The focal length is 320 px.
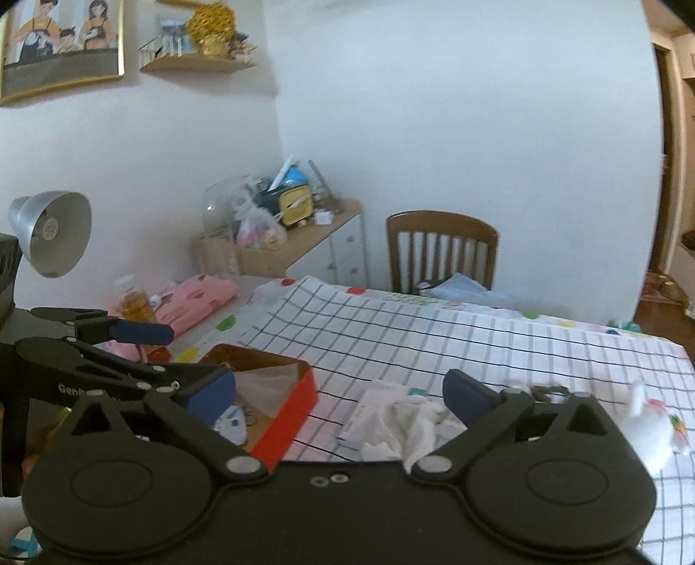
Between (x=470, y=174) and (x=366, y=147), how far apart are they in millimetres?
423

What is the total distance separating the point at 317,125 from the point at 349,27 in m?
0.459

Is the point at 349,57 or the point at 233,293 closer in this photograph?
the point at 233,293

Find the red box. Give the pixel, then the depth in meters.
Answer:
(291, 409), 0.393 meters

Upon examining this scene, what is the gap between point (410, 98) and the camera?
1028mm

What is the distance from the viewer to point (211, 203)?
896 millimetres

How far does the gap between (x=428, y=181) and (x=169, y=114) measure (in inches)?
37.65

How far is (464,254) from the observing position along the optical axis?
1146mm

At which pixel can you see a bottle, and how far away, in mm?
(135, 304), 506 mm

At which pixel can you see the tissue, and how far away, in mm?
(413, 422), 343 mm

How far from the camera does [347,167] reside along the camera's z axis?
126.8cm

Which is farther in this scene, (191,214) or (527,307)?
(527,307)

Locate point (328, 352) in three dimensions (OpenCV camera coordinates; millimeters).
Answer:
(-22, 98, 559)

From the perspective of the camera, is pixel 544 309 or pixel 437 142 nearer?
pixel 437 142

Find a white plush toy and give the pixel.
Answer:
(647, 430)

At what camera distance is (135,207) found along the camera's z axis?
29.74 inches

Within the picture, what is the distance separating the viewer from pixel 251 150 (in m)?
1.159

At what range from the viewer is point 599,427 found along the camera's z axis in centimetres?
6.0

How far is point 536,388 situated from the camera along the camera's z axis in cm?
39.8

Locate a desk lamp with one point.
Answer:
[52,230]

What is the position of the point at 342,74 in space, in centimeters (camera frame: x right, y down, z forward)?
(0.4, -88.0, 107.1)

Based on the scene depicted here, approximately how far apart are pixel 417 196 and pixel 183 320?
96.0cm
